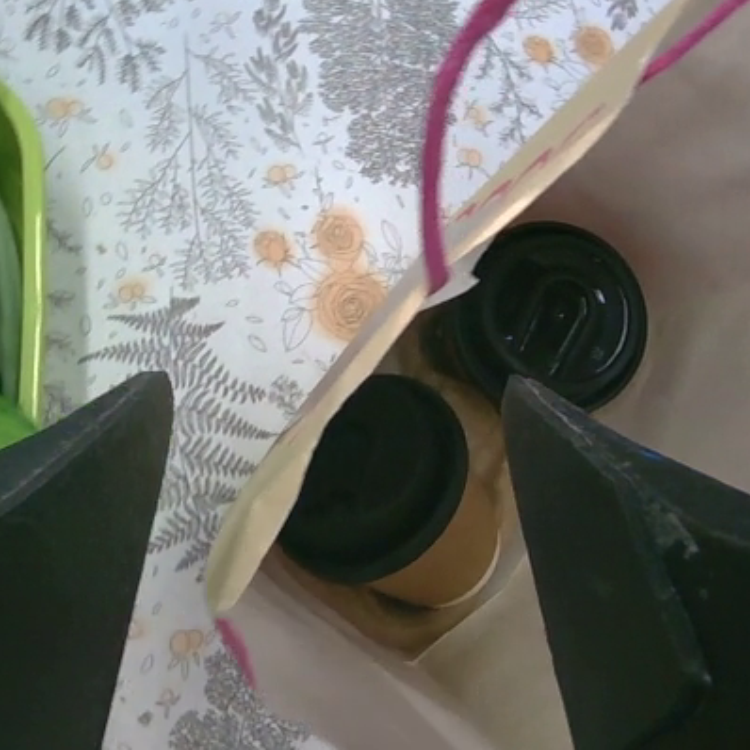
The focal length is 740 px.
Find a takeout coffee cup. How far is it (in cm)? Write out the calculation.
Pixel: (392, 515)
Opposite edges: (371, 587), (448, 405)
Apparent size = sqrt((448 - 371)^2 + (587 - 405)^2) = 198 px
Physical size ≈ 7.5 cm
Distance from the camera = focal length * physical size / apparent size = 740 * 7.5 / 198 = 28.0 cm
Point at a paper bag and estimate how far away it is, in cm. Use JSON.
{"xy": [717, 174], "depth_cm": 27.8}
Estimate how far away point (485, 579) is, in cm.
34.4
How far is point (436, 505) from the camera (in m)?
0.28
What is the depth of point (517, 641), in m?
0.33
